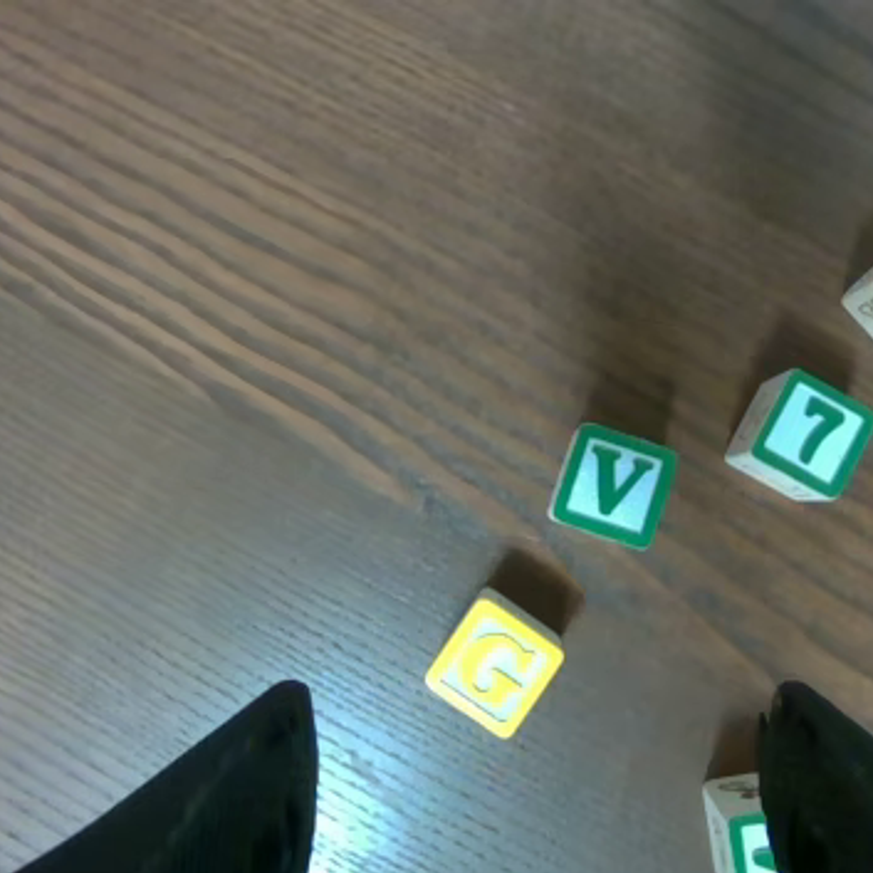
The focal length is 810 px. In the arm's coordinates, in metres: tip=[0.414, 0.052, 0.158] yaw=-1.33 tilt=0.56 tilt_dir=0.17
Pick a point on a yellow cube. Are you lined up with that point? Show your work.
Yellow cube: pixel (503, 656)
Where the gripper would land: (506, 612)
Gap right in the picture ≈ 0.000 m
Gap up in the picture ≈ -0.013 m
Picture right, in the arm's axes = (cos(yaw), sin(yaw)) = (cos(-1.33), sin(-1.33)) = (0.238, -0.971)
Picture up, in the arm's axes = (-sin(yaw), cos(yaw)) = (0.971, 0.238)
Move = gap right × picture right + gap up × picture up = 0.000 × (0.238, -0.971) + (-0.013) × (0.971, 0.238) = (-0.013, -0.003) m
Target = tip + move = (0.414, 0.052) + (-0.013, -0.003) = (0.401, 0.049) m
Distance to move = √((-0.013)² + (-0.003)²) = 0.013 m
Lined up (within 0.02 m)? 0.013 < 0.02, so yes
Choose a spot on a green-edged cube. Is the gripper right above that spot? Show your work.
Green-edged cube: pixel (617, 471)
Where the gripper would land: (506, 612)
Gap right in the picture ≈ 0.032 m
Gap up in the picture ≈ 0.041 m
Picture right, in the arm's axes = (cos(yaw), sin(yaw)) = (cos(-1.33), sin(-1.33)) = (0.238, -0.971)
Picture up, in the arm's axes = (-sin(yaw), cos(yaw)) = (0.971, 0.238)
Move = gap right × picture right + gap up × picture up = 0.032 × (0.238, -0.971) + 0.041 × (0.971, 0.238) = (0.047, -0.021) m
Target = tip + move = (0.414, 0.052) + (0.047, -0.021) = (0.461, 0.031) m
Distance to move = √(0.047² + (-0.021)²) = 0.051 m
Lined up (within 0.02 m)? 0.051 ≥ 0.02, so no
